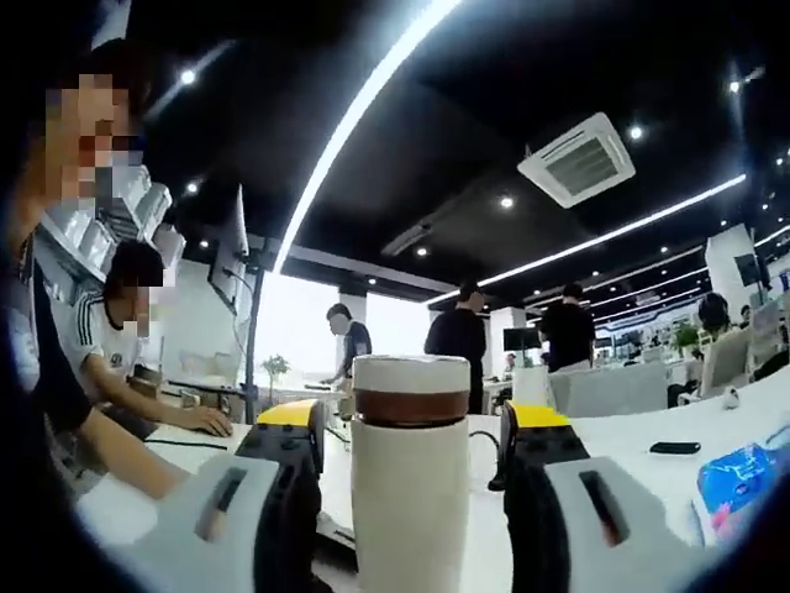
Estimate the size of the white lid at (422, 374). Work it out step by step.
Actual span ≈ 5.6 cm
Edge pixels: (353, 373), (469, 375)
Span in the image = sqrt((469 - 353)^2 + (375 - 373)^2) = 116 px
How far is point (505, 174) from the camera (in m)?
2.455
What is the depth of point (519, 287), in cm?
514.1
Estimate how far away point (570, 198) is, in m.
2.228
